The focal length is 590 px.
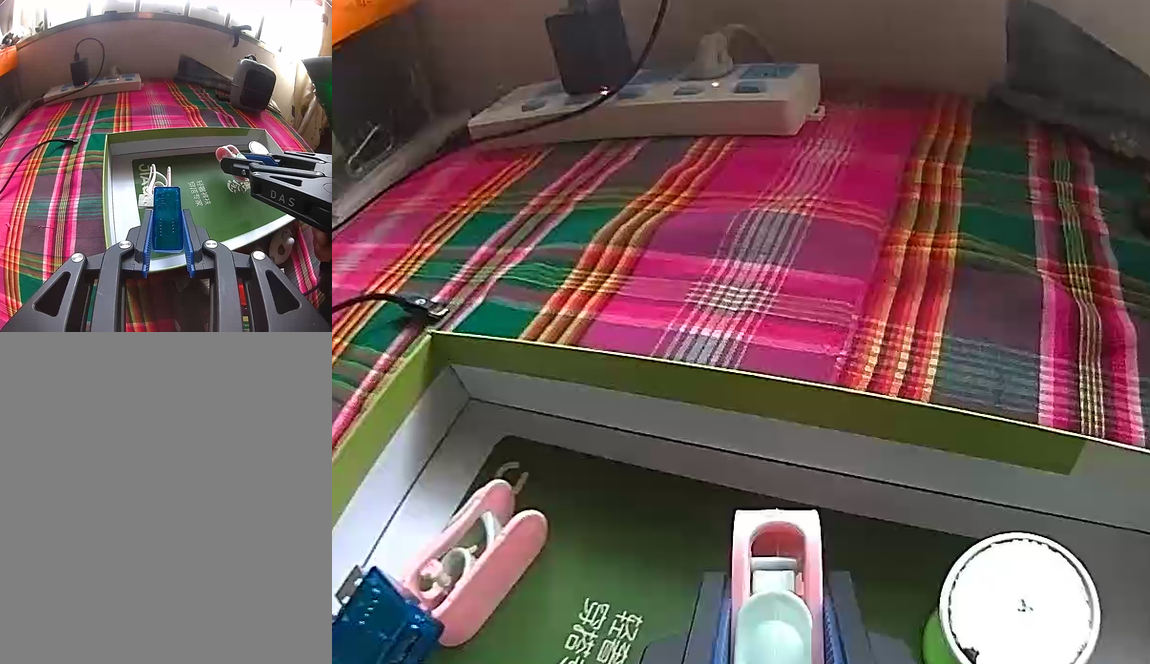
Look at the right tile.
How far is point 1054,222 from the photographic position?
0.254 meters

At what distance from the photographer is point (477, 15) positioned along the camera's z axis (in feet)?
1.519

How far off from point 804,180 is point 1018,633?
24.7cm

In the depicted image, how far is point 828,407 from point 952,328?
0.084 m

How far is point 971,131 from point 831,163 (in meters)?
0.103

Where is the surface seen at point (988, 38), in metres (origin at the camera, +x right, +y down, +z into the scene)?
(0.165, -0.214, 0.349)

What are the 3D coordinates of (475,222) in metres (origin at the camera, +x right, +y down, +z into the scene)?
(-0.158, -0.071, 0.325)

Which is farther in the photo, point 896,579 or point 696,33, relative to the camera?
point 696,33

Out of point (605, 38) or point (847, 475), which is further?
point (605, 38)

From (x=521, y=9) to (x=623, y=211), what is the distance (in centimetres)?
31.9

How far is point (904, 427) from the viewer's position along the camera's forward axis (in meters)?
0.137

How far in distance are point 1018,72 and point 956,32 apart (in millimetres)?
50

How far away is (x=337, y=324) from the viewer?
27.4 cm

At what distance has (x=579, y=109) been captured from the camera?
0.374m

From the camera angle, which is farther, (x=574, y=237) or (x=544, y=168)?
(x=544, y=168)

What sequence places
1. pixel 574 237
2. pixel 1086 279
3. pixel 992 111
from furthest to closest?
pixel 992 111 > pixel 574 237 > pixel 1086 279

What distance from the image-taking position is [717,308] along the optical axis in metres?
0.226

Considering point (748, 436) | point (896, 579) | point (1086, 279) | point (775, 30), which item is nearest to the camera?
point (896, 579)

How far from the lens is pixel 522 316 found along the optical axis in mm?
241

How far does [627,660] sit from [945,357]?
5.53 inches

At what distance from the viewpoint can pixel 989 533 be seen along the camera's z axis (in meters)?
0.139

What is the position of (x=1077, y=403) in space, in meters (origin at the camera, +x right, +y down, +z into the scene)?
(0.112, 0.020, 0.173)

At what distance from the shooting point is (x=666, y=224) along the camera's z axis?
271 mm
